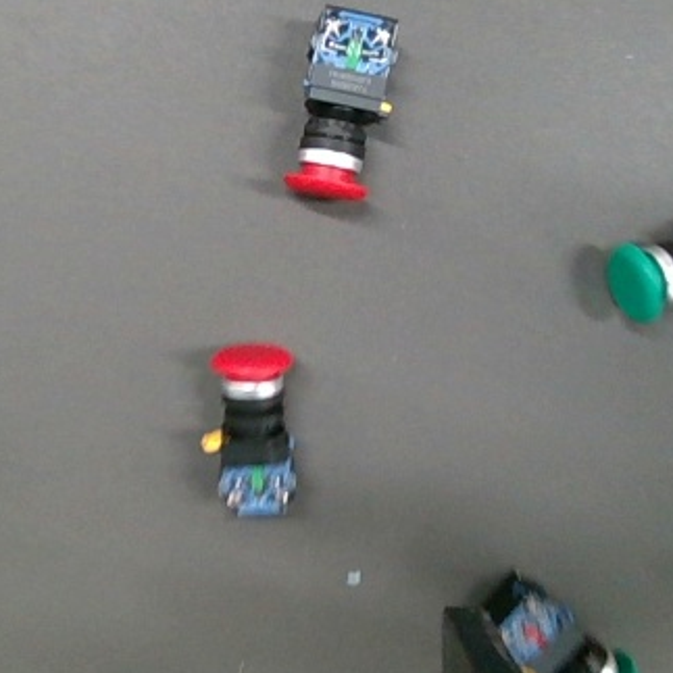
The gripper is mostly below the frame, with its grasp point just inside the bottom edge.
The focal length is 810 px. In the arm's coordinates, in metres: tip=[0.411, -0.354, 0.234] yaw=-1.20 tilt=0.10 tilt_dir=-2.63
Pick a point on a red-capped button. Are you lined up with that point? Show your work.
Red-capped button: at (242, 363)
Spot straight below the gripper: (231, 406)
Gap right in the picture ≈ 0.006 m
Gap up in the picture ≈ 0.020 m
Picture right, in the arm's axes = (cos(yaw), sin(yaw)) = (cos(-1.20), sin(-1.20)) = (0.362, -0.932)
Picture up, in the arm's axes = (-sin(yaw), cos(yaw)) = (0.932, 0.362)
Move = gap right × picture right + gap up × picture up = 0.006 × (0.362, -0.932) + 0.020 × (0.932, 0.362) = (0.021, 0.002) m
Target = tip + move = (0.411, -0.354) + (0.021, 0.002) = (0.432, -0.352) m
Distance to move = √(0.021² + 0.002²) = 0.021 m
Lined up (within 0.02 m)? 0.021 ≥ 0.02, so no
